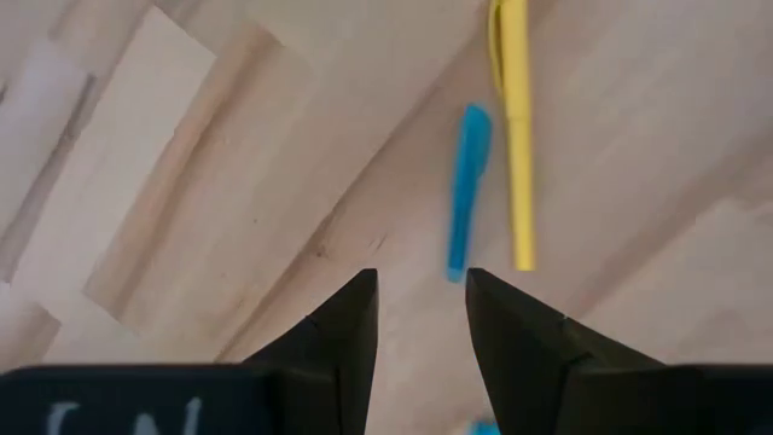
To bring the jaws onto the yellow marker near (515, 133) vertically in the wrist view, the gripper should travel 3.1 cm up.
Relative to the camera, the yellow marker near (515, 133) sits at a depth of 18.8 cm.
Distance from the fingertips to the blue marker near (466, 187): 10.4 cm.
The off-center distance of the yellow marker near (515, 133) from the gripper centerline is 5.0 cm right.
